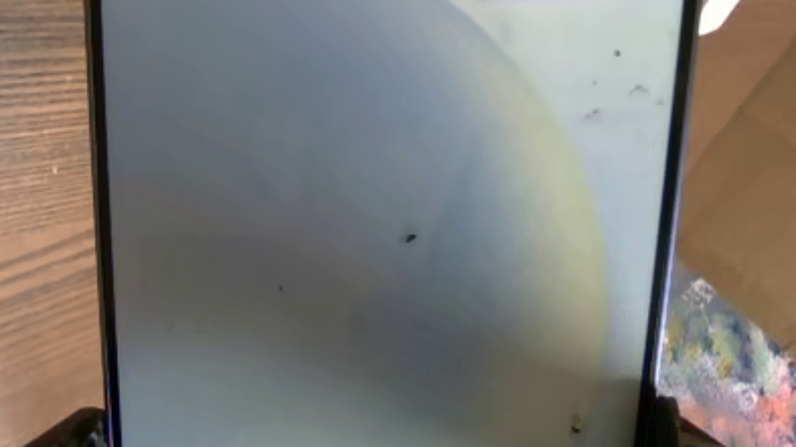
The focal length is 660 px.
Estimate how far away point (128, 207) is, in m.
0.08
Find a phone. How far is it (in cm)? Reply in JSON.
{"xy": [391, 17], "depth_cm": 7.5}
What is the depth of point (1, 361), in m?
0.28
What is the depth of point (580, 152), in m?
0.08
